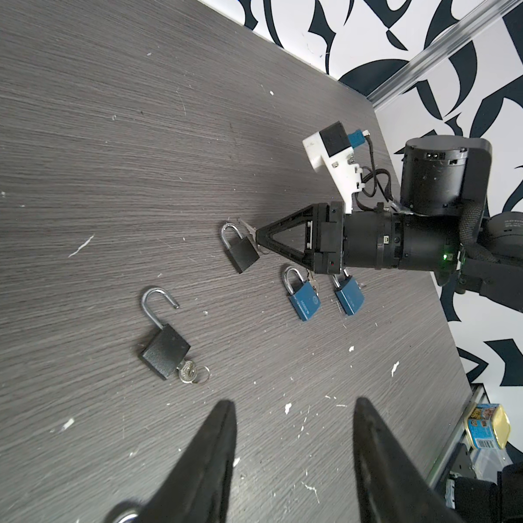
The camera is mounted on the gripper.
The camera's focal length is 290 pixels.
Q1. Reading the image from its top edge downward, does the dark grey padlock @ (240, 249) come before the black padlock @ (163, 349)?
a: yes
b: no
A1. a

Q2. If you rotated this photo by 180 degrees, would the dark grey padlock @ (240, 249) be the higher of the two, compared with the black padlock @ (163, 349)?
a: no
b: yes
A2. a

